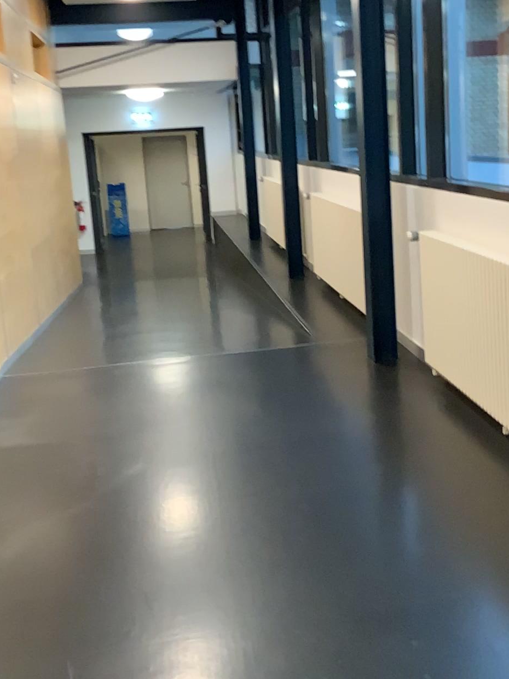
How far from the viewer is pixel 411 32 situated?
4826 millimetres

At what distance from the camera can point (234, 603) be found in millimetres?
2759

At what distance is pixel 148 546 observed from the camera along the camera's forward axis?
10.4 ft

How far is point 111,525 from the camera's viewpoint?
11.1 feet

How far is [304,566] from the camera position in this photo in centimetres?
295

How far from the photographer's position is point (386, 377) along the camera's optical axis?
4860 mm

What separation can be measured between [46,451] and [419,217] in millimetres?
2344

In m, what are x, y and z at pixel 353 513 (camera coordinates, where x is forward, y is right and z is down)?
(3.30, 0.37, 0.64)

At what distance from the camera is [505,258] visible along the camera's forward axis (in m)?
3.53

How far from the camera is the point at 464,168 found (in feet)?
15.4

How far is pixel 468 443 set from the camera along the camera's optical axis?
3.86 m

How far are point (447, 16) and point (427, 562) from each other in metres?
3.09

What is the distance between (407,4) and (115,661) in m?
3.82

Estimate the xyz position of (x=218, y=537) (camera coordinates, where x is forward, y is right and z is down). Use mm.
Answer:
(3200, -126, 704)

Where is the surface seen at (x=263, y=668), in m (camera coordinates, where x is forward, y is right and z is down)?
(2.42, 0.03, 0.88)
